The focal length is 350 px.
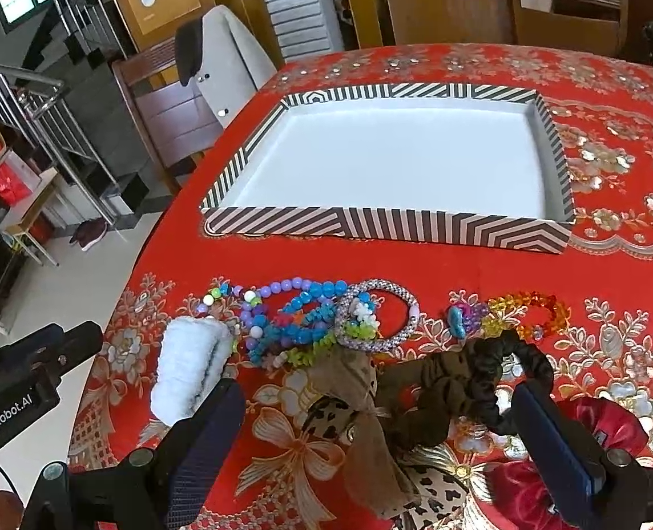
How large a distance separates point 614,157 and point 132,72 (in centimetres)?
116.0

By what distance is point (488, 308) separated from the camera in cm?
22.1

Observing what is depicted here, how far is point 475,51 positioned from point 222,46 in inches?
25.16

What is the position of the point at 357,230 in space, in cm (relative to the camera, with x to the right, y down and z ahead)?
(2.4, -2.8, 28.2)

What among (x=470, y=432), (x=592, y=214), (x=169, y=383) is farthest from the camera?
(x=592, y=214)

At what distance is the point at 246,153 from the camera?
1.268ft

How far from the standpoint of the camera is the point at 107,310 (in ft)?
5.04

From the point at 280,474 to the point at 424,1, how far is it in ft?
3.70

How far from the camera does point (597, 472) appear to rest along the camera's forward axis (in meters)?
0.05

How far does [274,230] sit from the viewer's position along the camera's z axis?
1.046 ft

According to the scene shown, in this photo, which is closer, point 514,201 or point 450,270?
point 450,270

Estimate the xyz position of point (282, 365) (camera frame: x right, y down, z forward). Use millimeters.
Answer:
(-32, 71, 243)

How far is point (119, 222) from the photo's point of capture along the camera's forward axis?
6.548 ft

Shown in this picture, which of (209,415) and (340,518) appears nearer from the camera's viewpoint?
(209,415)

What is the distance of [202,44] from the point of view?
0.78 metres

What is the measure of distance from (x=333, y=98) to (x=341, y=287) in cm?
29.2

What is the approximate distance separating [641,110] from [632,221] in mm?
281

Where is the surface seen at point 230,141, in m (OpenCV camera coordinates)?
(-0.144, -0.181, 0.486)

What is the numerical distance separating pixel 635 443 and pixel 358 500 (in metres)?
0.17

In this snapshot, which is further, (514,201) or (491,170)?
(491,170)

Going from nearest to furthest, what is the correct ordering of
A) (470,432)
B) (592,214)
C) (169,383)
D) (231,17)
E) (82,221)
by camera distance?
1. (470,432)
2. (169,383)
3. (592,214)
4. (231,17)
5. (82,221)

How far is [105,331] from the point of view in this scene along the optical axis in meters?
0.32

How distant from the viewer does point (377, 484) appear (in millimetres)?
147
